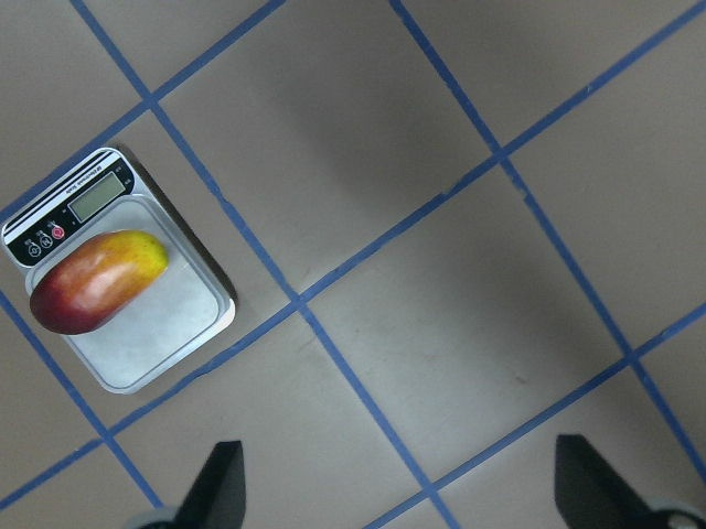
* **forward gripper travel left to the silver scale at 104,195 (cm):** 32.7
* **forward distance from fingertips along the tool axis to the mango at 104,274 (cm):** 26.1
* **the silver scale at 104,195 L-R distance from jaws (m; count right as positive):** -0.250
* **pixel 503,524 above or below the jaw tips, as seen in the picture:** below
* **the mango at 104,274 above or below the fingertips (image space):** above
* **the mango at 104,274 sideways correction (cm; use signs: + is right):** -22.1
